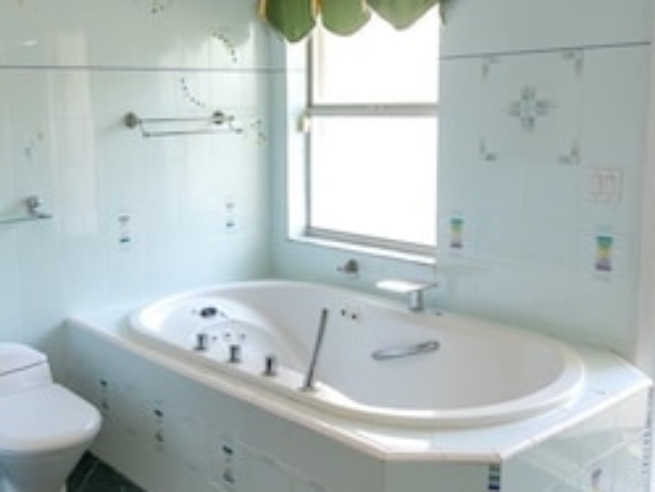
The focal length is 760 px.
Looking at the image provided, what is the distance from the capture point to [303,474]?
2153 millimetres

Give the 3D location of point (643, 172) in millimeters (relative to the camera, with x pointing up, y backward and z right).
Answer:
(235, -2459, 963)

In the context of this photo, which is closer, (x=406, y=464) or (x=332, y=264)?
(x=406, y=464)

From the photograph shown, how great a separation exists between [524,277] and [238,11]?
1.71 metres

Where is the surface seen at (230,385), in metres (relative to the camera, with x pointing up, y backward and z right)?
(-0.43, -2.37, -0.32)

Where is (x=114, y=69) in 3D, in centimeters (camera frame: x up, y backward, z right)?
(72, -297, -88)

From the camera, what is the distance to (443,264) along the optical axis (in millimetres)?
3057

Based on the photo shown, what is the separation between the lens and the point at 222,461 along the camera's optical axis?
242 cm

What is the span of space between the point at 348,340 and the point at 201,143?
109 centimetres

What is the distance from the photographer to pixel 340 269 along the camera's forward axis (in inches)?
136

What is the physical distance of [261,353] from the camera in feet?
10.8

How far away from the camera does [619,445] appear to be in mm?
2364

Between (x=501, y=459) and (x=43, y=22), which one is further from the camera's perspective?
(x=43, y=22)

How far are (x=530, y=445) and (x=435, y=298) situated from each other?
1.13 meters

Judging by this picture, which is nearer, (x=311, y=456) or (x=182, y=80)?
(x=311, y=456)

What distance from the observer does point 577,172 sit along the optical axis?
2.61 meters

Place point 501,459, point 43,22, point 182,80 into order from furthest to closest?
point 182,80
point 43,22
point 501,459

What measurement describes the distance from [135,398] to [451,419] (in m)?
1.24

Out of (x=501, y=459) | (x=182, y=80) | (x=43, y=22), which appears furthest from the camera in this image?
(x=182, y=80)

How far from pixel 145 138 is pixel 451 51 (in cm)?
129

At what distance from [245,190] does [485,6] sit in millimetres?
1408

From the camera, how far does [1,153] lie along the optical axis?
269 centimetres

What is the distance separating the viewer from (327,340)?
129 inches
